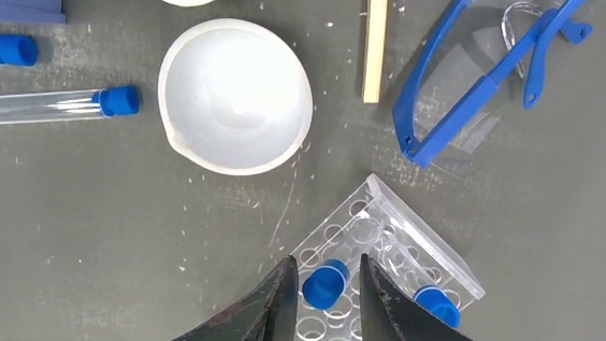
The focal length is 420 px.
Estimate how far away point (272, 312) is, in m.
0.095
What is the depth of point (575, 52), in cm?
19.9
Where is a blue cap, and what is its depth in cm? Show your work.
Position in the image: (15, 51)
Edges: (17, 34), (17, 65)
Size in pixels = 65 − 34 = 31 px
Actual size ≈ 1.2 cm
Distance from the camera = focal length × actual size ÷ size in pixels = 420 × 1.2 ÷ 31 = 16.3 cm
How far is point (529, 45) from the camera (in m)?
0.166
